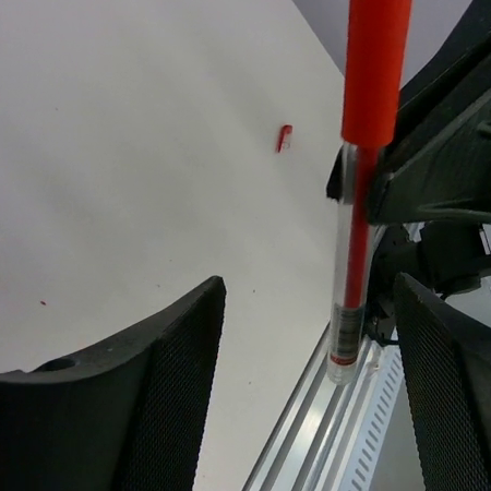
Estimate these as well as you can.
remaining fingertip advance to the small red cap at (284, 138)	0.339 metres
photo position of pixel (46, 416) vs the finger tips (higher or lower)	lower
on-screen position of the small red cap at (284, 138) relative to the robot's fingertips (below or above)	above
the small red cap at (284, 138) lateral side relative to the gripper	left
